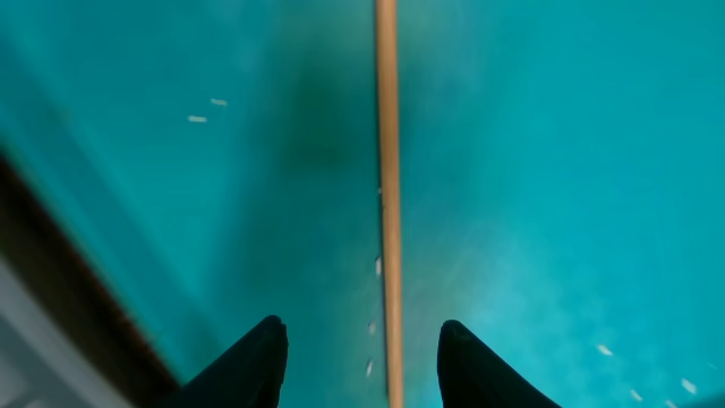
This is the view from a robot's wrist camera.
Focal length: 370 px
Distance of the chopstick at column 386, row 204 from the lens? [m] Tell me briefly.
It's 0.137 metres away.

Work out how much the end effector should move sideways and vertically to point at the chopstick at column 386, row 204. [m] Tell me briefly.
You'd go 0.009 metres right and 0.012 metres up.

